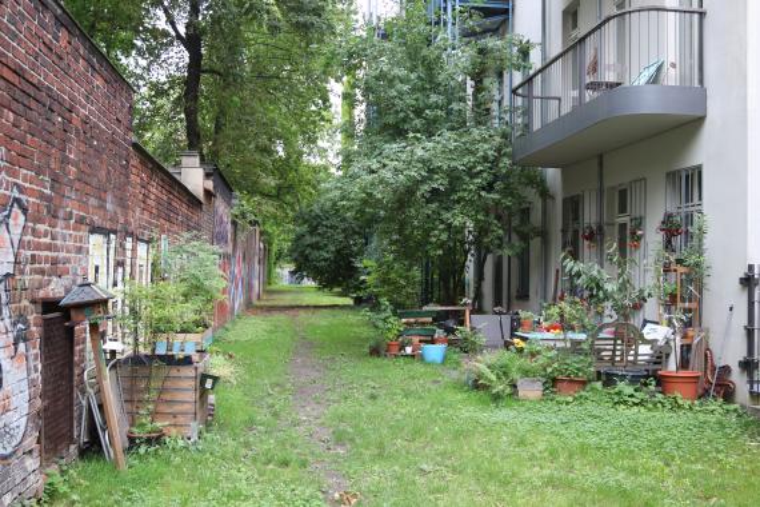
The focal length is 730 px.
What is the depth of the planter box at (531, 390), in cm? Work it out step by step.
Edges: (516, 388), (544, 388)
Real span ≈ 33.1 cm
Apparent span = 544 − 516 = 28 px
Depth = focal length × real span / apparent span = 730 × 33.1 / 28 = 863.0 cm
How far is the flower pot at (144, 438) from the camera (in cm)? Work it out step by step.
Edges: (128, 438), (165, 436)
Real span ≈ 31.6 cm
Apparent span = √((165 − 128)² + (438 − 436)²) = 37 px
Depth = focal length × real span / apparent span = 730 × 31.6 / 37 = 623.5 cm
